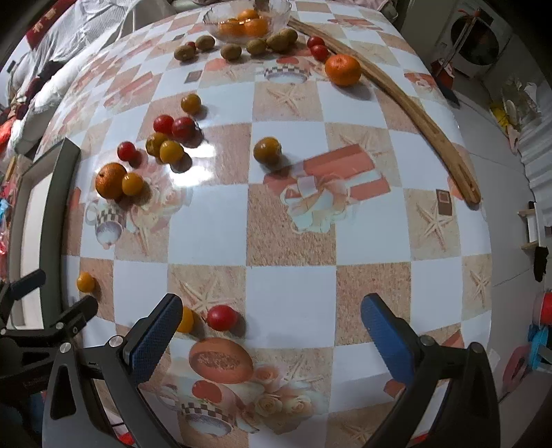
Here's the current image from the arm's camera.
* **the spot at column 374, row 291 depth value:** 14.4 centimetres.
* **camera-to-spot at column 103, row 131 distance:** 19.4 centimetres.
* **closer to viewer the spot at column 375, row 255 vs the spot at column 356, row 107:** The spot at column 375, row 255.
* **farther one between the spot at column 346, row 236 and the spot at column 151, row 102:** The spot at column 151, row 102.
